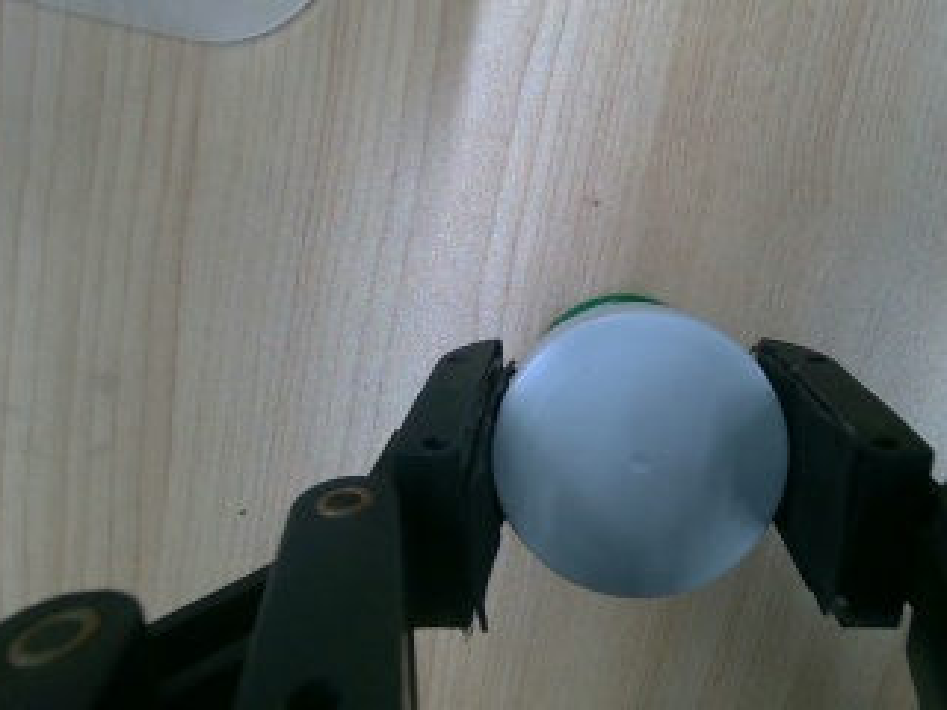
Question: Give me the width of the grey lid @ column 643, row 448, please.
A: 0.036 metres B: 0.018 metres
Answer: A

